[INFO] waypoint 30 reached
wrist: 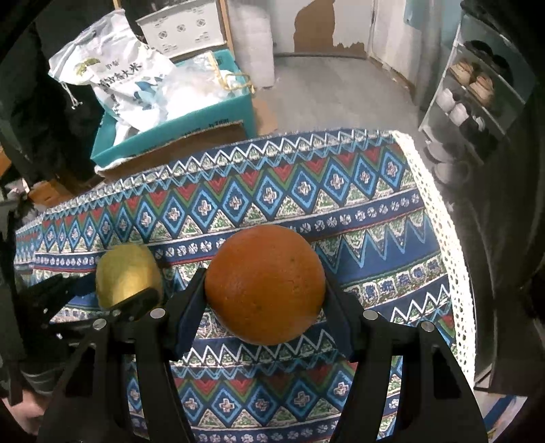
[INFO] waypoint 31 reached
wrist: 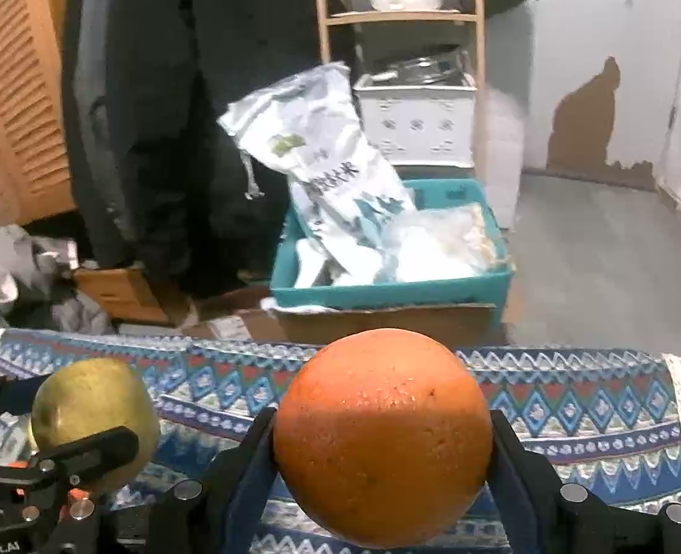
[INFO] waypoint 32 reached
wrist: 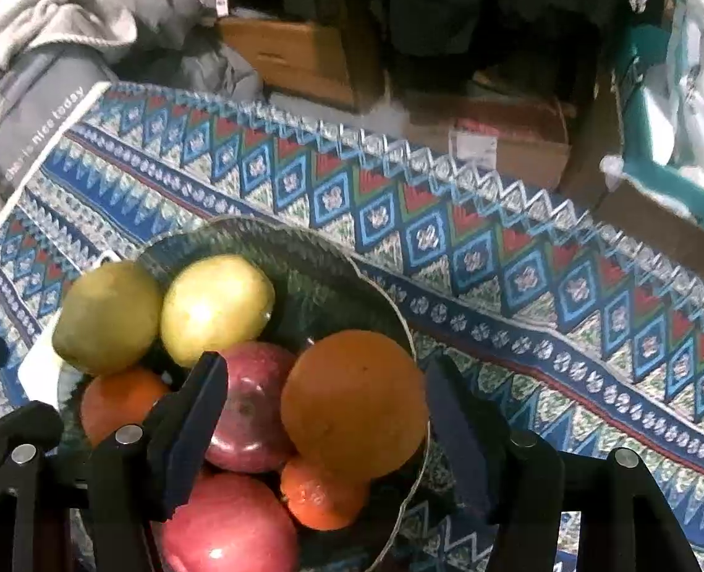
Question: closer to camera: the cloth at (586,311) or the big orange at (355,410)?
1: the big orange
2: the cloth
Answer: 1: the big orange

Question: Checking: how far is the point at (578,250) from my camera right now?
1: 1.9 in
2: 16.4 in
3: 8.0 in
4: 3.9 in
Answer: 3: 8.0 in

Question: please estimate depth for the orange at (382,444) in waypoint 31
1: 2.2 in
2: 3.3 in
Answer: 2: 3.3 in

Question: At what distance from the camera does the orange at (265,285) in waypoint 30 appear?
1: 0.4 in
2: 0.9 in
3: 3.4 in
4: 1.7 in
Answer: 3: 3.4 in

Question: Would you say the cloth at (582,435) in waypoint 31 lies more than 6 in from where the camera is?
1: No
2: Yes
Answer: 2: Yes

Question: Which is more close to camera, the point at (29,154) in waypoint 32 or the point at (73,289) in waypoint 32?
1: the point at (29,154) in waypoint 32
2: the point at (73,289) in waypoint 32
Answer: 2: the point at (73,289) in waypoint 32

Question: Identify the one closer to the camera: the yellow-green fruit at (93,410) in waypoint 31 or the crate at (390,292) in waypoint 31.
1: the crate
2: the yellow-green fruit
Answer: 2: the yellow-green fruit

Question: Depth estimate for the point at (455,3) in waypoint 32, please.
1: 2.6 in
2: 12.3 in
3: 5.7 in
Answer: 2: 12.3 in

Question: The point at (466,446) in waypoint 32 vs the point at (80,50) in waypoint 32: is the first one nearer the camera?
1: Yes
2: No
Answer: 1: Yes

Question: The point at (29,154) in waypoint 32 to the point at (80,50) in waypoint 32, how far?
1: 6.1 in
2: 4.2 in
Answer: 1: 6.1 in

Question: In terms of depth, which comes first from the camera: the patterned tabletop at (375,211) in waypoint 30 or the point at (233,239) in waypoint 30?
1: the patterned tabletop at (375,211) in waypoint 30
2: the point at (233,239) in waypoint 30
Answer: 2: the point at (233,239) in waypoint 30

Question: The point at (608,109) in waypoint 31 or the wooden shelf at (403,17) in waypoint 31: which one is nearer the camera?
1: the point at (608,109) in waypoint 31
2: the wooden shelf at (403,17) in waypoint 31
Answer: 2: the wooden shelf at (403,17) in waypoint 31

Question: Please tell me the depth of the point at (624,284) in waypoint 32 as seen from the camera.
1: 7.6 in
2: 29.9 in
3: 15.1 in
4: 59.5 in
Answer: 1: 7.6 in

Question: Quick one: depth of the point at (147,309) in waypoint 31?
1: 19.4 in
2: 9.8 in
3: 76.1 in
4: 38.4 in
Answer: 4: 38.4 in

